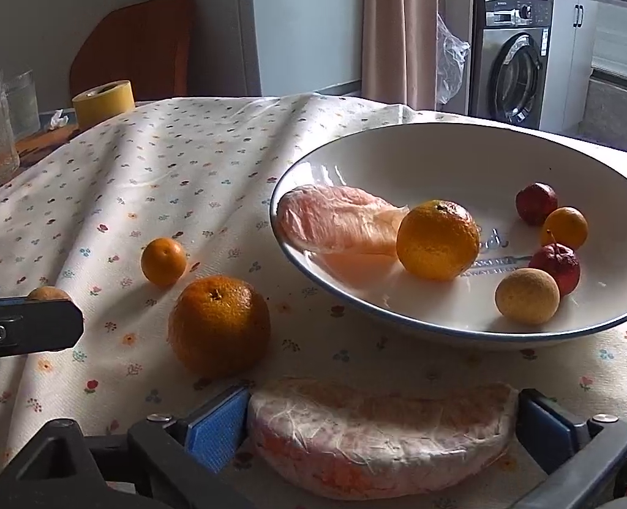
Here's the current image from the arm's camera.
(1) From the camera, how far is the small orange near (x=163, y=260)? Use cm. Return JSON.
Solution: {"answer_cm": 23.0}
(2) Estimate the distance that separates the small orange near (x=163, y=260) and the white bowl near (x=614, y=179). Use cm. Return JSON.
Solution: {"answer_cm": 25.9}
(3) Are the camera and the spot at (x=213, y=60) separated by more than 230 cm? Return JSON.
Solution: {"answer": false}
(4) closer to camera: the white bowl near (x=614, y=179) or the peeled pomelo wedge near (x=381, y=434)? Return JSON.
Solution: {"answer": "peeled pomelo wedge"}
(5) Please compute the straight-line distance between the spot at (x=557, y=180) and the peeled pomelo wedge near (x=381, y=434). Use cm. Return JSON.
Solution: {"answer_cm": 22.0}
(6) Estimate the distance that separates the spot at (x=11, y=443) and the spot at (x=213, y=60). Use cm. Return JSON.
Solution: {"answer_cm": 105.6}
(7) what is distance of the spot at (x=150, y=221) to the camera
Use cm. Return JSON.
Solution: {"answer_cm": 30.0}
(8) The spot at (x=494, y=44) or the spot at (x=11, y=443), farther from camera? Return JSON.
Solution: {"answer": "spot at (x=494, y=44)"}
